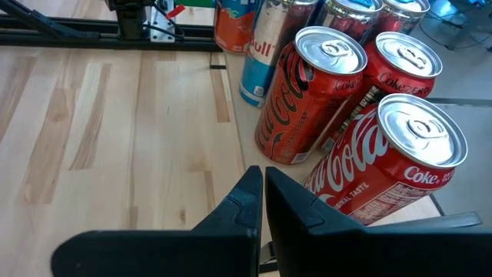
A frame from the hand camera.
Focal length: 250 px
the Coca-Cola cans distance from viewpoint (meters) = 0.172
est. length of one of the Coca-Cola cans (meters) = 0.126
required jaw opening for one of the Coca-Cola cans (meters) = 0.059
